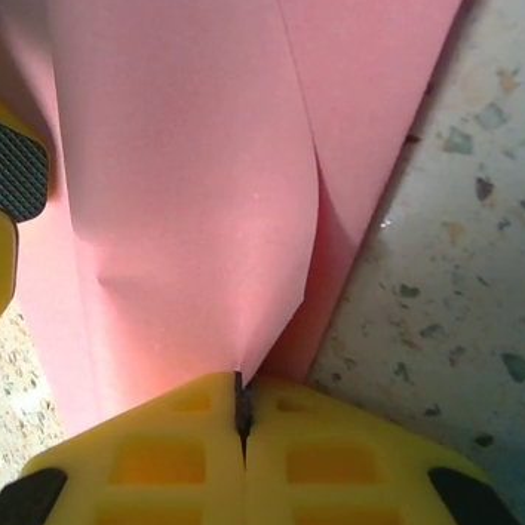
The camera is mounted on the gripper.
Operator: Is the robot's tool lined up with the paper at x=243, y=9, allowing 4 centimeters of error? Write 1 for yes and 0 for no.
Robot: 0
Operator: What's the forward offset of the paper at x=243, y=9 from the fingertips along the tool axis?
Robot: 0.8 centimeters.
